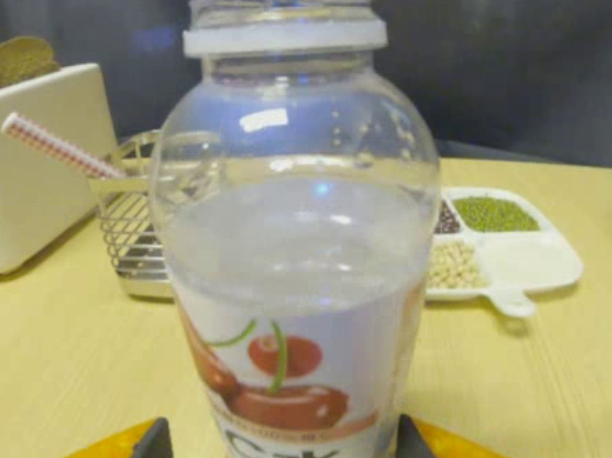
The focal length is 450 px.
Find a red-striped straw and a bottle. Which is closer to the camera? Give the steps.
Red-striped straw: pixel (18, 126), depth ≈ 20.3 cm
Bottle: pixel (294, 164), depth ≈ 7.9 cm
Compare the depths: 7.9 < 20.3
Closer: bottle
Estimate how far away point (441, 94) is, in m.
0.57
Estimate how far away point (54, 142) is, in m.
0.22
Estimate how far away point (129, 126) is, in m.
0.72
